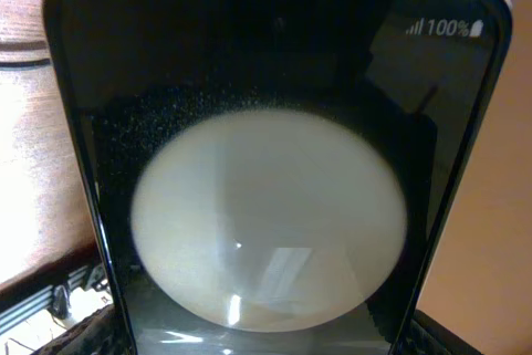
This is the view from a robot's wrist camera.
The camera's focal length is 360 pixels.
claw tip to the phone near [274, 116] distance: 0.059 m
